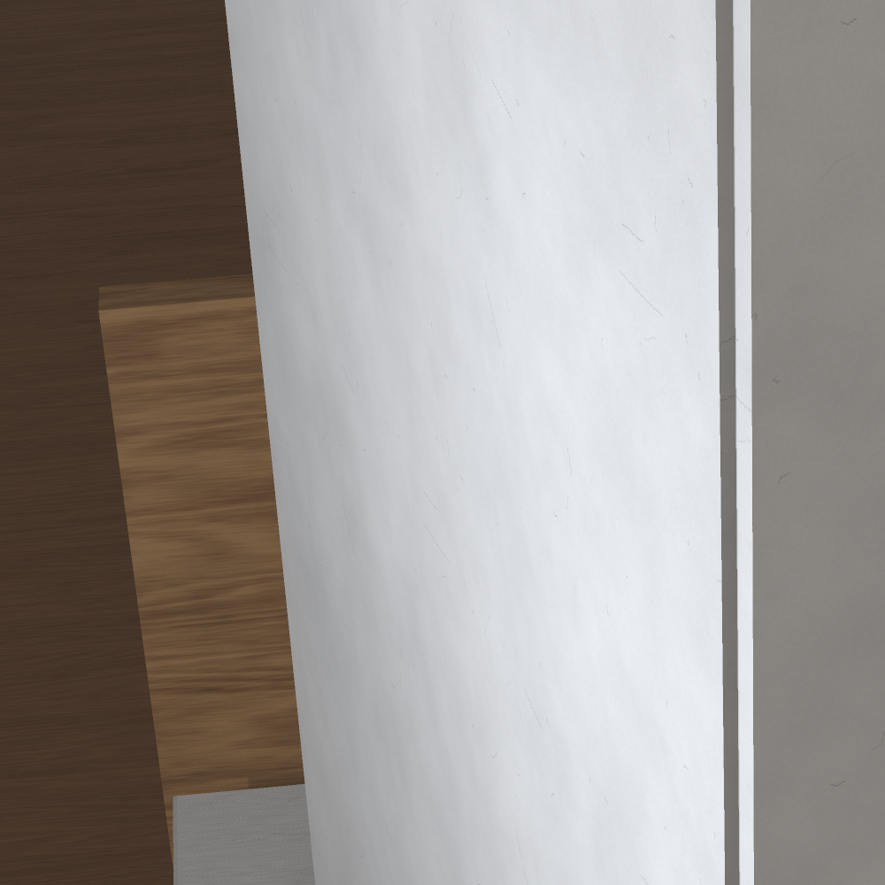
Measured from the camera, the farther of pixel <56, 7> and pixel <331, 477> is pixel <56, 7>.
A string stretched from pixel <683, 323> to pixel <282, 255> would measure 43.0 cm.
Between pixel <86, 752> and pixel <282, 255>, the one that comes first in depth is pixel <282, 255>.
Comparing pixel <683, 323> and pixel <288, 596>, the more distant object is pixel <288, 596>.
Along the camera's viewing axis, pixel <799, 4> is 59.6 cm out.
